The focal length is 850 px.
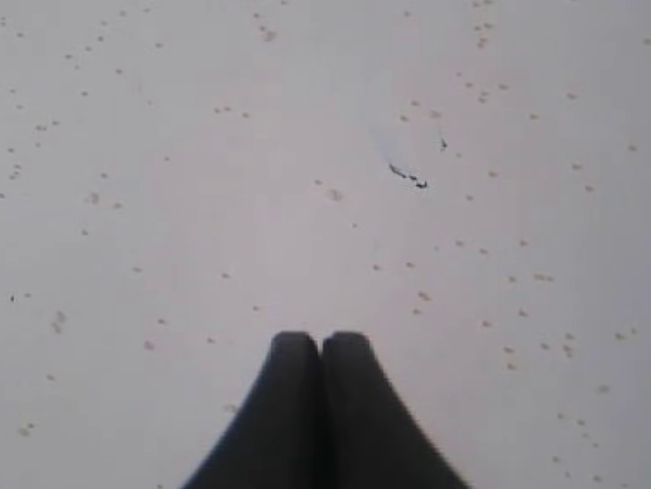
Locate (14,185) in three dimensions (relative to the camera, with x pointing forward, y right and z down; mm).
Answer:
(342, -126, -24)

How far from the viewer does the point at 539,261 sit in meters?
0.282

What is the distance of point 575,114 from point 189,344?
0.160 meters

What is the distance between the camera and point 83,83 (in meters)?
0.334

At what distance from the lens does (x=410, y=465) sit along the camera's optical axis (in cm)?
8.4

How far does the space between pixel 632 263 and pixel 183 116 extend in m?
0.167

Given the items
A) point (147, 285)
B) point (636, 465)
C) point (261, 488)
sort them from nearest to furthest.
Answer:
point (261, 488), point (636, 465), point (147, 285)

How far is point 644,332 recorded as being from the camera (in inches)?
10.76

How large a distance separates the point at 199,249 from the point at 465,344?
0.338 ft

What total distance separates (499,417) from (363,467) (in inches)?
8.34

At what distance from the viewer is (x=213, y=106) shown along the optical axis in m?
0.317

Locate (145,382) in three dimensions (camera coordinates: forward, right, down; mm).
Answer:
(324, -67, 51)

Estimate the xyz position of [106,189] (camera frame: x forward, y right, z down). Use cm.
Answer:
(33.0, -8.6, -2.2)

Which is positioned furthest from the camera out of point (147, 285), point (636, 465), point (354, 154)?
point (147, 285)

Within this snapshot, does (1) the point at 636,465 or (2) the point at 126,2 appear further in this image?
(2) the point at 126,2

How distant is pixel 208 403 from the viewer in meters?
0.316

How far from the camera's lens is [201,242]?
0.318 metres

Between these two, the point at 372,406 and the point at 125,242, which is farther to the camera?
the point at 125,242

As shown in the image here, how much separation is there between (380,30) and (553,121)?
68 mm

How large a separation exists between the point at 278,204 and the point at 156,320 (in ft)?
0.213

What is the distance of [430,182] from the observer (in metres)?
0.293

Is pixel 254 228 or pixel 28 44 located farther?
pixel 28 44

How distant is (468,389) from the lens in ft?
0.949
